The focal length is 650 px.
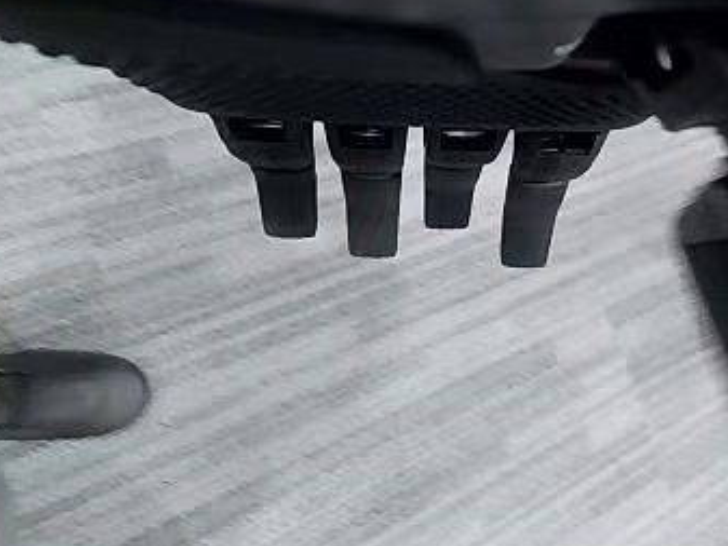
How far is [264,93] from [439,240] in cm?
58.3

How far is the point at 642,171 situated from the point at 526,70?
0.754 metres

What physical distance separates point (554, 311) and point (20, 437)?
49.6cm

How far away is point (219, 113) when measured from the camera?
0.094 meters

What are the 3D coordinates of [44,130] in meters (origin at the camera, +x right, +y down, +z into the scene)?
(-0.251, -0.115, 0.556)

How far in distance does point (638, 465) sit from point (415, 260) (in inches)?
14.18

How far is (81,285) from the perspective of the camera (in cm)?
56.3

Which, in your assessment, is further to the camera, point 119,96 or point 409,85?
point 119,96

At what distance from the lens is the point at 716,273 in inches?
3.07

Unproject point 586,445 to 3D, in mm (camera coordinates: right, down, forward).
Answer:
(246, 191, 712)

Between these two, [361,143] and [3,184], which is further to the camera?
[3,184]

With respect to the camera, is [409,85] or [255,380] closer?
[409,85]

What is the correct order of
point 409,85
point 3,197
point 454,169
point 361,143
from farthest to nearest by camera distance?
point 3,197, point 454,169, point 361,143, point 409,85

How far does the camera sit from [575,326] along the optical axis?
71.2 centimetres

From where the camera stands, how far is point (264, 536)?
60.7 cm

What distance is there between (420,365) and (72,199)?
338 millimetres

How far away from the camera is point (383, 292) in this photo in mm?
643

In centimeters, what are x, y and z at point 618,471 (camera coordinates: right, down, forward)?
(28.8, 22.4, 72.4)

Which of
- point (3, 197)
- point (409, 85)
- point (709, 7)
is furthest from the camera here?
point (3, 197)

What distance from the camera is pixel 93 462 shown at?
566mm

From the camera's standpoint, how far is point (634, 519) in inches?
28.69

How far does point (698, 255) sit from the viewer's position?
0.080 metres

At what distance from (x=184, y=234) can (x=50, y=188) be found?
104 mm
